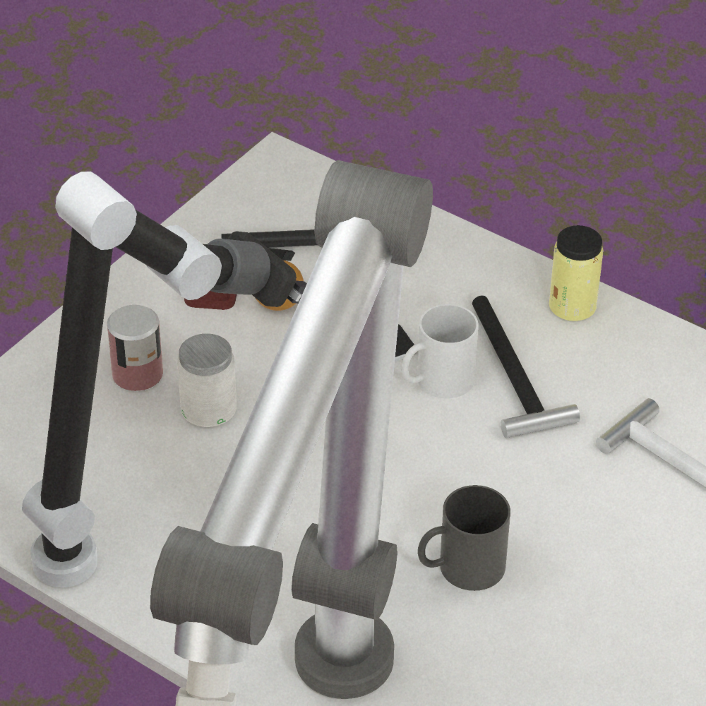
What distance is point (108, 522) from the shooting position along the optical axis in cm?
282.7

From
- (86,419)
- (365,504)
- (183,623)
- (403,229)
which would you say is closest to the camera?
(183,623)

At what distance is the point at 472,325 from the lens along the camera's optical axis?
2980mm

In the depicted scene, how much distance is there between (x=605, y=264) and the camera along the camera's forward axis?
4595mm

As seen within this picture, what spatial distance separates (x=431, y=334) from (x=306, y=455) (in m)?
0.922

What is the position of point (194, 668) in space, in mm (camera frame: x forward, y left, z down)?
(2059, 157, 313)

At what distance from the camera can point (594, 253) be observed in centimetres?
303.1

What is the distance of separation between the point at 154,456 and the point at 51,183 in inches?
78.21

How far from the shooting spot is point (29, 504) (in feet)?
8.820

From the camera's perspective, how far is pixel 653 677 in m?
2.645

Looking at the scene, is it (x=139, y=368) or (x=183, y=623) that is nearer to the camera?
(x=183, y=623)

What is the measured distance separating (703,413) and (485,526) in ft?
1.351

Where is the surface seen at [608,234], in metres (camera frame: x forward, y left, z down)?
(4.669, -0.574, -0.267)

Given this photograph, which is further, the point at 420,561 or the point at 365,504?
the point at 420,561

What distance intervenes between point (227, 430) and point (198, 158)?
1991 mm

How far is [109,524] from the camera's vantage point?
9.266ft

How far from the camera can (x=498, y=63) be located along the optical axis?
513.0 centimetres
